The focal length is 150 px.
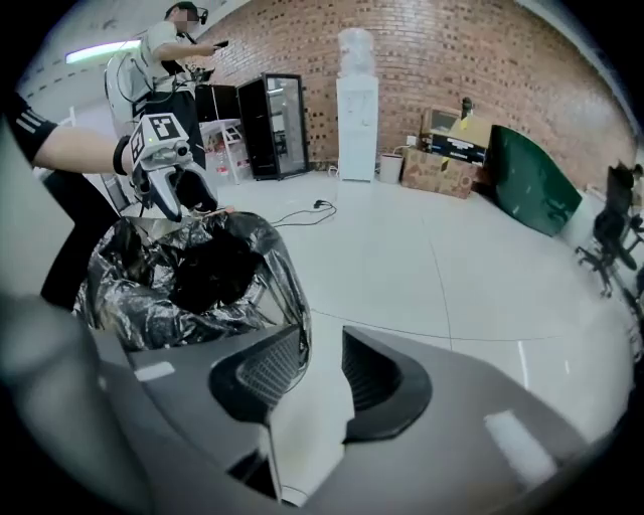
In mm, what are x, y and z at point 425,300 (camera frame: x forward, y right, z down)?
(409, 321, 151)

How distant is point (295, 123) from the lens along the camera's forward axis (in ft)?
4.229

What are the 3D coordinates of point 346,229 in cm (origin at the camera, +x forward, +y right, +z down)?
(71.6, 11.7, -10.5)

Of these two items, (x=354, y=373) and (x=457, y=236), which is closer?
(x=354, y=373)

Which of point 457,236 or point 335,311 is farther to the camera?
point 457,236

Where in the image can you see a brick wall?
(483, 50)

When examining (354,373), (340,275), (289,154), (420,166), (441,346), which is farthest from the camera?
(289,154)

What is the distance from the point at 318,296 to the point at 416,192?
117.6 centimetres

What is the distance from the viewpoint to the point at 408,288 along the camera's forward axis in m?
0.449

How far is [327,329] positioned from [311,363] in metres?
0.096

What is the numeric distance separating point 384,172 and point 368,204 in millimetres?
566

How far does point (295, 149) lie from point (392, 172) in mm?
1042

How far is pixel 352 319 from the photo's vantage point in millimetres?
391

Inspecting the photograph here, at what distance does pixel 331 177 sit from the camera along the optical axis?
143.7 cm

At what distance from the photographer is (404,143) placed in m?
1.241

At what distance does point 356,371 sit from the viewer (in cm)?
8.6

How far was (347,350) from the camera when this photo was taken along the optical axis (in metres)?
0.096

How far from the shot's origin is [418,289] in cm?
44.2
